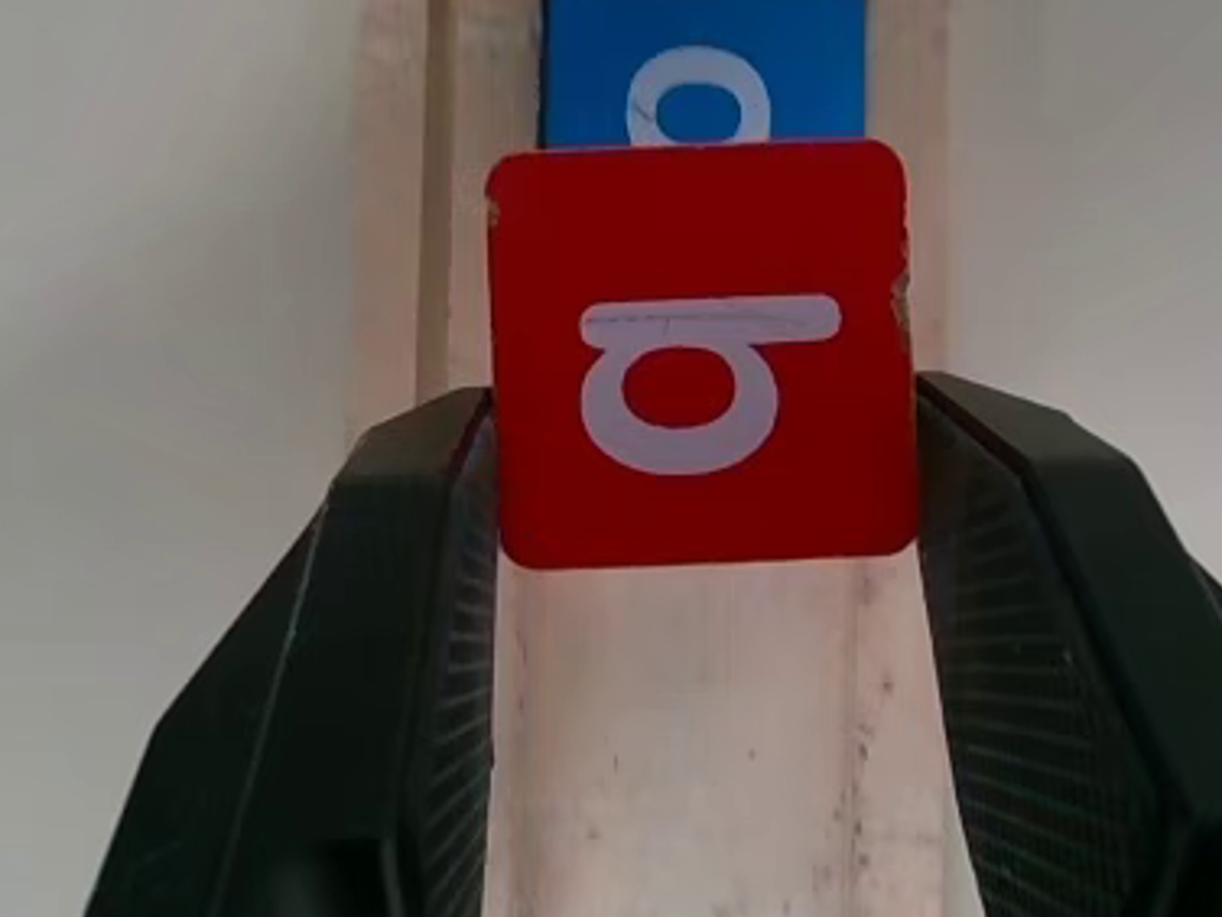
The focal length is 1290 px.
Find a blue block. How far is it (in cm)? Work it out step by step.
Location: (674, 50)
Opposite edges: (547, 48), (862, 48)
Span in the image = 862 - 547 = 315 px
Real span ~ 3.1 cm
Distance from the camera = focal length * real span / span in the image = 1290 * 3.1 / 315 = 12.7 cm
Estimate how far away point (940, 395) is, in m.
0.097
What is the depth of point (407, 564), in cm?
7.1
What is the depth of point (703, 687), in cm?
13.4
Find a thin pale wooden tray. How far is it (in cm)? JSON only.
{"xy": [716, 804], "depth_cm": 13.4}
